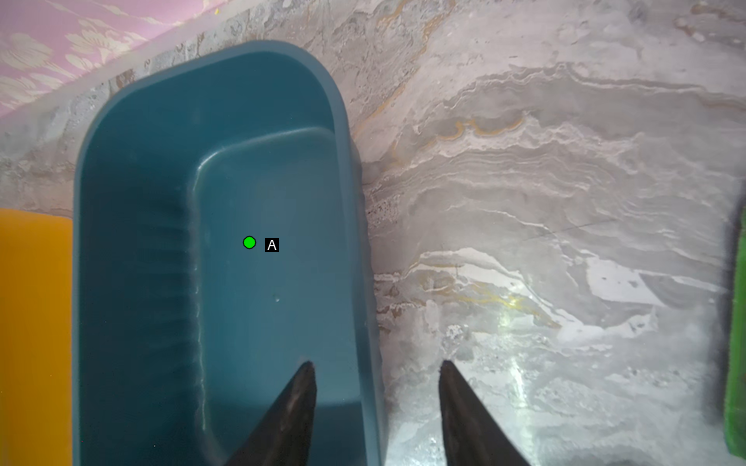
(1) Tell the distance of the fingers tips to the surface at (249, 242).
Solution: 13.7 cm
